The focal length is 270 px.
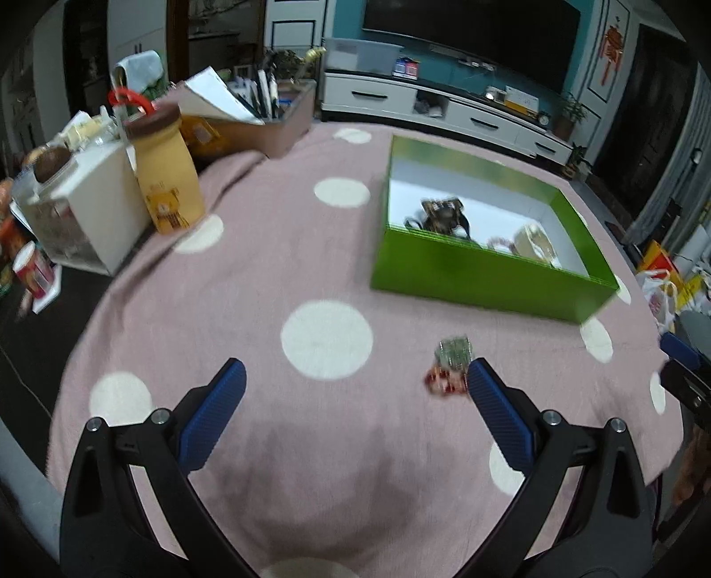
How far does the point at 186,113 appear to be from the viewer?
0.854 ft

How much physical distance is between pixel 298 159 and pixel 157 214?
0.232m

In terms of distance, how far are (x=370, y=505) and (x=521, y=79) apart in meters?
2.557

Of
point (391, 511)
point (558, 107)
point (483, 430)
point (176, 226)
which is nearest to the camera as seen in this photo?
point (391, 511)

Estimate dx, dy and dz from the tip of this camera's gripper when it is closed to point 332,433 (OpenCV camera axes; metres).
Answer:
(-0.015, 0.068, 0.035)

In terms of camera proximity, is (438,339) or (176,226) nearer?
(438,339)

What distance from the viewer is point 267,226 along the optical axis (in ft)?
0.932

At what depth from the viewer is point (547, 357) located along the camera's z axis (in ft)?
0.715

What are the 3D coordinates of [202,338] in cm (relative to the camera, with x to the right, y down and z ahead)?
(-12.4, 4.6, 19.4)

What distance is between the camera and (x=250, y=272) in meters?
0.243

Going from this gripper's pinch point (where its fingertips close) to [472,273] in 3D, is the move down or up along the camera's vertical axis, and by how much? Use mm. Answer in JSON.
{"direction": "up", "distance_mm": 41}

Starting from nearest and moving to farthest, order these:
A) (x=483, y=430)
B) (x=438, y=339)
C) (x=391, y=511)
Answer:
(x=391, y=511) < (x=483, y=430) < (x=438, y=339)

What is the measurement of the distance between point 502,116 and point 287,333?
209.2cm

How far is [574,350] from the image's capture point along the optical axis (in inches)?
8.87

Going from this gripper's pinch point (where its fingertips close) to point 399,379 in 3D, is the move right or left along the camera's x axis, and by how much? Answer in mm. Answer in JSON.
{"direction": "right", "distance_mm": 34}

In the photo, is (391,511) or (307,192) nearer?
(391,511)

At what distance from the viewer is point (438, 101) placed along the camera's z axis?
1562 mm

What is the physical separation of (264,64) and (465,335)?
514 millimetres

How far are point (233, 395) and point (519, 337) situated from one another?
0.251 m

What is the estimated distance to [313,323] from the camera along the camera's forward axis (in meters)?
0.218

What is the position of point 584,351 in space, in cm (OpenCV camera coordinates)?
(26.5, 8.1, 22.5)

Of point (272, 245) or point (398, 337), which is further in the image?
point (272, 245)

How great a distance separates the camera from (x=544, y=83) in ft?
4.417

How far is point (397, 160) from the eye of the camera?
344 mm

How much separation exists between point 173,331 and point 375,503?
0.673ft

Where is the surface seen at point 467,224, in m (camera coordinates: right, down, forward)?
(0.124, -0.063, 0.279)

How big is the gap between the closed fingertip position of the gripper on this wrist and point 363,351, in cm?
8.0
